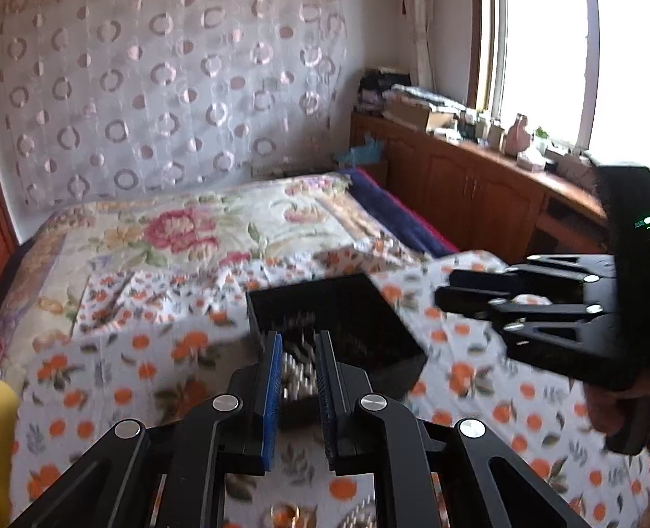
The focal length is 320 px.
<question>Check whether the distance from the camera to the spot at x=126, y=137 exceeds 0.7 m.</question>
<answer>yes</answer>
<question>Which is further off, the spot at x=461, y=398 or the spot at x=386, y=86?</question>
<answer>the spot at x=386, y=86</answer>
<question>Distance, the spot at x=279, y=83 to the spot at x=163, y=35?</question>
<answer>0.80 m</answer>
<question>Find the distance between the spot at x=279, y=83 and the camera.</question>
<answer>1.80 m</answer>
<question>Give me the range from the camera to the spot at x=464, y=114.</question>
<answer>1.65 m</answer>
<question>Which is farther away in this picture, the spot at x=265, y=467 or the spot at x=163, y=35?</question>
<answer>the spot at x=163, y=35</answer>
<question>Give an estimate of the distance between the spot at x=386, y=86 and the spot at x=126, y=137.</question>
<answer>1.68 m</answer>
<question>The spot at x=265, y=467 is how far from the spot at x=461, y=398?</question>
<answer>0.27 m</answer>
